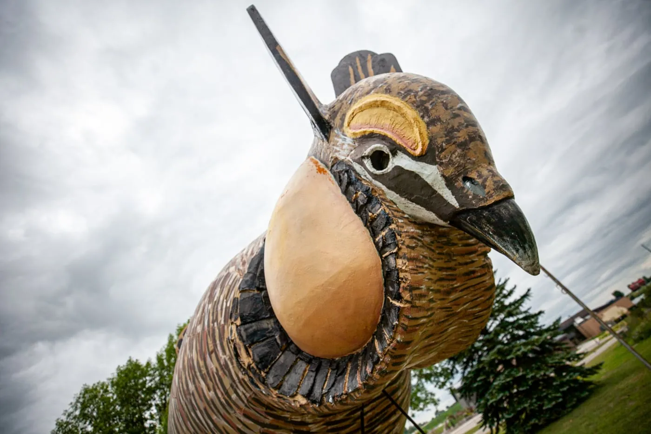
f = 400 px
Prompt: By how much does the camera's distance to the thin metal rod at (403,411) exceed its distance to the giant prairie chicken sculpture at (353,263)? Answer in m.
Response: 0.95

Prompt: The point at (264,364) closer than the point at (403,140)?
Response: No

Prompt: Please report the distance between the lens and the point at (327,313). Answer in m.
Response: 1.76

